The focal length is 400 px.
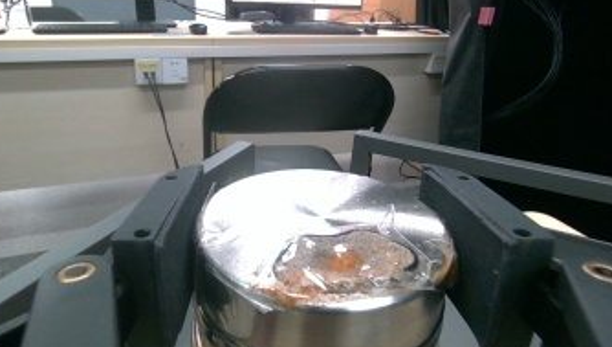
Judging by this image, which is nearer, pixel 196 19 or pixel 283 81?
pixel 283 81

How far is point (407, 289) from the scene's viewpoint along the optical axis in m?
0.073

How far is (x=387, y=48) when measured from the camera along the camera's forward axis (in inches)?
65.02

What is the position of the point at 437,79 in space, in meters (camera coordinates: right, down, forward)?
(0.574, -0.414, 1.808)

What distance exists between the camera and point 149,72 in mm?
1326

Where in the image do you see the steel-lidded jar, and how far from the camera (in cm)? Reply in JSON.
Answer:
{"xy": [321, 267], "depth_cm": 7.6}

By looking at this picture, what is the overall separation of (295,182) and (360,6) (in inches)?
72.16

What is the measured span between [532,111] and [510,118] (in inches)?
2.71

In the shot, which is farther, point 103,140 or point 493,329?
point 103,140

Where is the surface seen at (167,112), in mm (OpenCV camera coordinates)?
(-505, -221, 1413)

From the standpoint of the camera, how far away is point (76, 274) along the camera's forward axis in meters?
0.064

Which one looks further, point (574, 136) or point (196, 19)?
point (196, 19)

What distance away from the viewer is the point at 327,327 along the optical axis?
68 millimetres

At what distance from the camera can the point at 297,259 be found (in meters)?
0.077

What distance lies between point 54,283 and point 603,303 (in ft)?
0.273

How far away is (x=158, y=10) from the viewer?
5.513 ft

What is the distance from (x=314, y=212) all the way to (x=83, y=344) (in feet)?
0.180

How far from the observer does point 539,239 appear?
0.072 meters
